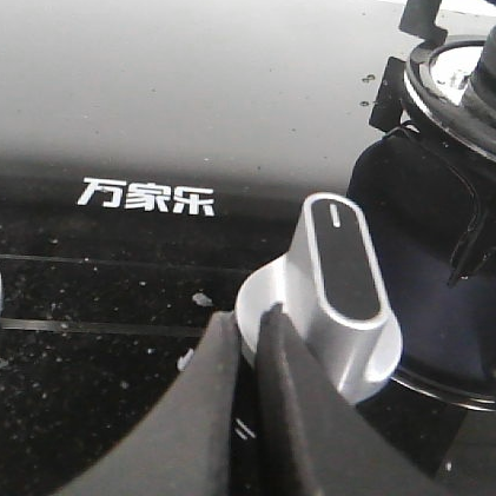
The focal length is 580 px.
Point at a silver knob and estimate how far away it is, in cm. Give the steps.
Location: (325, 283)
Endpoints: (267, 265), (398, 322)
Apparent size = sqrt((398 - 267)**2 + (322 - 265)**2) = 143 px
Actual size ~ 3.3 cm
Depth = focal length * actual size / apparent size = 580 * 3.3 / 143 = 13.4 cm
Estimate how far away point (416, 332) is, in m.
0.179
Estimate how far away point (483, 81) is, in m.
0.290
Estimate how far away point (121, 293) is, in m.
0.175
